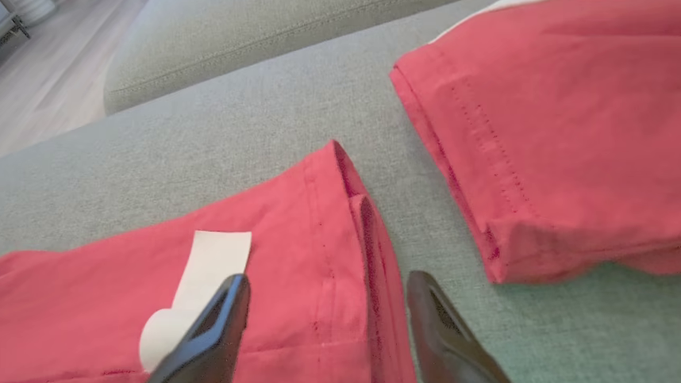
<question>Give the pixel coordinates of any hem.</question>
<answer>330,254</answer>
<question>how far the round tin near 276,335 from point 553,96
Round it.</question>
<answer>not visible</answer>
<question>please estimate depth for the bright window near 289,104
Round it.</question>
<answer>not in the image</answer>
